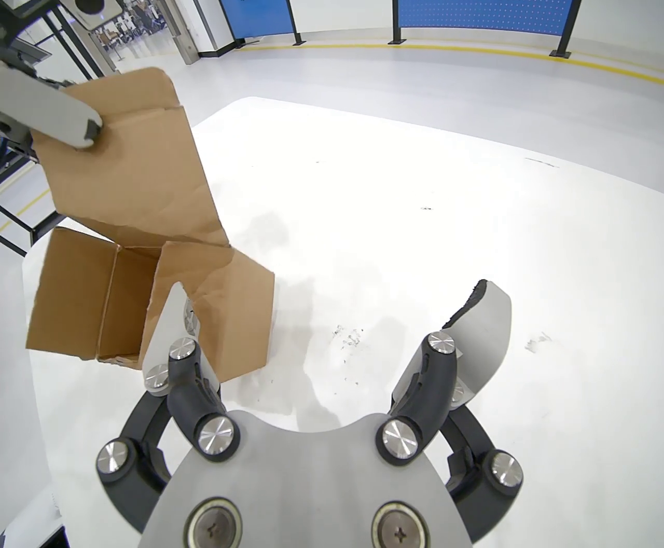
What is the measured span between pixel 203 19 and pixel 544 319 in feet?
15.795

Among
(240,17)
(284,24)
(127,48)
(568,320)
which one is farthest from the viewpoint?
(127,48)

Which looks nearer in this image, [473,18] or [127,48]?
[473,18]

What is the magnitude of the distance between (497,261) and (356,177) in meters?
0.193

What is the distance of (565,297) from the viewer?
0.183 metres

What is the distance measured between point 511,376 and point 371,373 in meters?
0.100

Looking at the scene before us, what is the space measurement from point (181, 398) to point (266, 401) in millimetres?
149

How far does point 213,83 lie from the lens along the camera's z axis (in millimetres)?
2819

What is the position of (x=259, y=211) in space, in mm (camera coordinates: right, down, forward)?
(-75, -77, 333)

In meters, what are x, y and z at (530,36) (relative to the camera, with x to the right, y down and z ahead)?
(1.630, -1.745, 1.588)

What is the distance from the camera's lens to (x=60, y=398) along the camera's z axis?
25.0 cm

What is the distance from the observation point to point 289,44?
2.988 m

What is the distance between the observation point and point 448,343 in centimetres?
7.3

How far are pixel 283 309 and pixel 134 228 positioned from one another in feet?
0.450

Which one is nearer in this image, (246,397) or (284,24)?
(246,397)

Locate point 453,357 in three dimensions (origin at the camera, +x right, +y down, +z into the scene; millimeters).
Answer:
(41, 26, 71)

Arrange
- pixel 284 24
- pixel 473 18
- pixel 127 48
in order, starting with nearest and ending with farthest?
pixel 473 18, pixel 284 24, pixel 127 48

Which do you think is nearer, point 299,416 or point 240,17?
point 299,416

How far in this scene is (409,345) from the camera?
0.196m

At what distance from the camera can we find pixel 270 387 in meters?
0.206

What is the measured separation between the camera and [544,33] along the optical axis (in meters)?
1.515

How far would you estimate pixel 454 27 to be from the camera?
72.28 inches

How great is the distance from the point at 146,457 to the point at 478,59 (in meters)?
2.650
